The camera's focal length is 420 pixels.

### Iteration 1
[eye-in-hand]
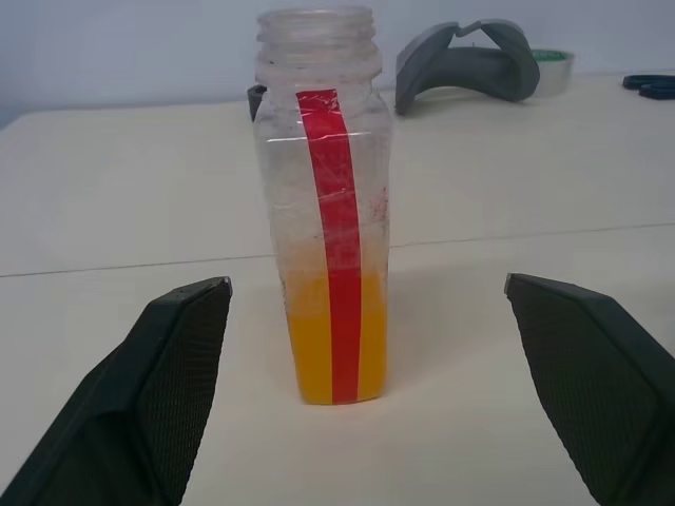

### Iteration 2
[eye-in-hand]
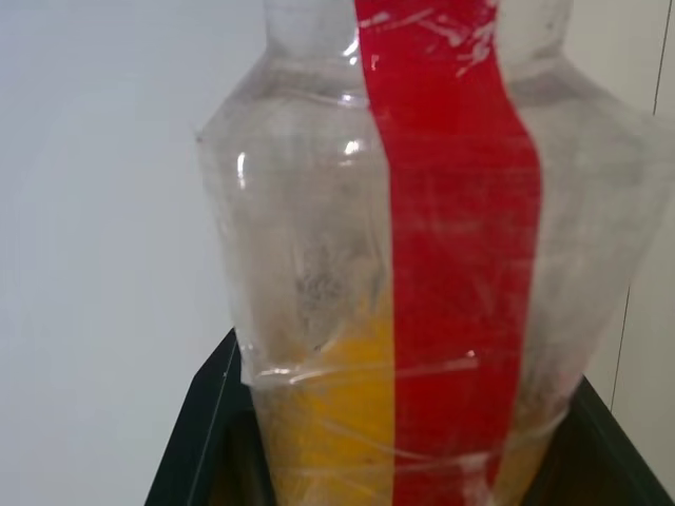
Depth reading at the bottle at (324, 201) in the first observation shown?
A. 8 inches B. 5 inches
B. 5 inches
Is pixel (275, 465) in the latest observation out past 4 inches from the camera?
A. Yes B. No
B. No
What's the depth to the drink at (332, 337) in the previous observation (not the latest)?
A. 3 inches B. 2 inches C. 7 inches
C. 7 inches
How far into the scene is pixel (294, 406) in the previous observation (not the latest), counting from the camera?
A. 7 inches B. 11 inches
A. 7 inches
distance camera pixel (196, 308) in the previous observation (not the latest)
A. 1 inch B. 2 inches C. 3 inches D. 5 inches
C. 3 inches
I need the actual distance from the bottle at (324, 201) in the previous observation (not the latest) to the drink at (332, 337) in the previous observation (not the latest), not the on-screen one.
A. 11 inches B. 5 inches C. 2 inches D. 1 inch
C. 2 inches
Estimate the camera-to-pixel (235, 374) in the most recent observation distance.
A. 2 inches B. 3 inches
B. 3 inches
